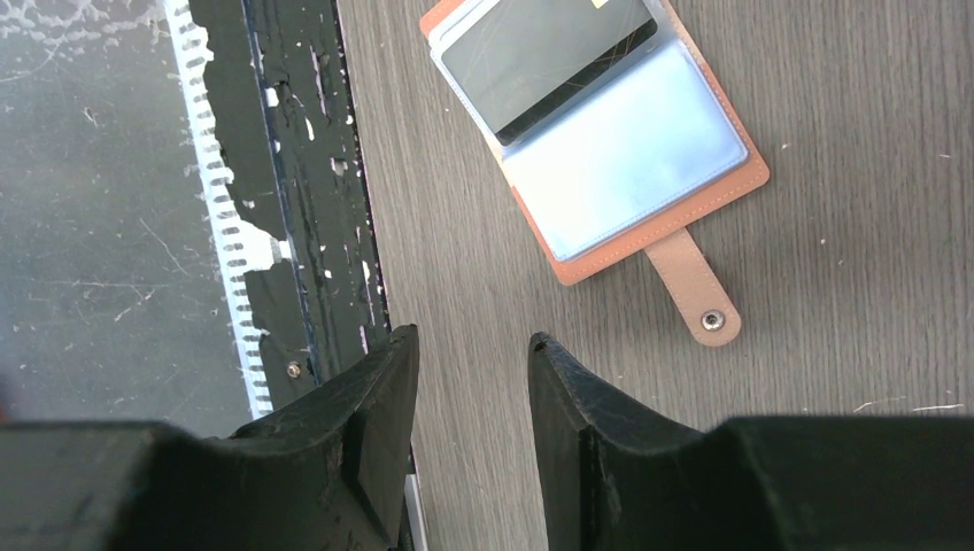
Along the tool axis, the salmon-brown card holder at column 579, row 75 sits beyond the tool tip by 0.134 m.
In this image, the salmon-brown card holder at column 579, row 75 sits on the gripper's right.
